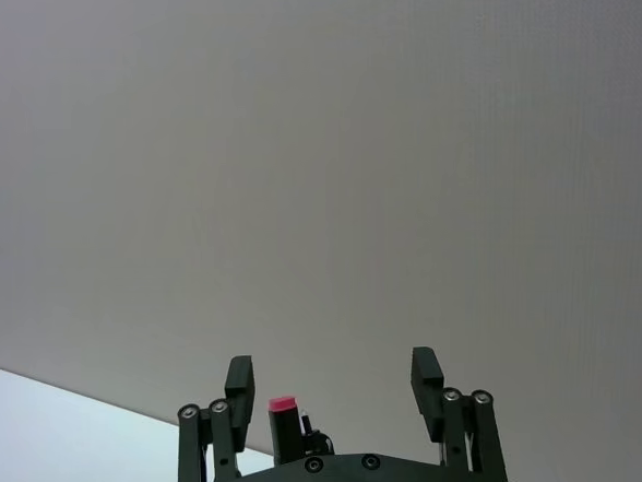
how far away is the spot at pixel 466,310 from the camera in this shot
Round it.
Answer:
26 centimetres
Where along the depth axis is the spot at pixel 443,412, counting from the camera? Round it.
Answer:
14 centimetres
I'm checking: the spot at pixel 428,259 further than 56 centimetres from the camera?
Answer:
No
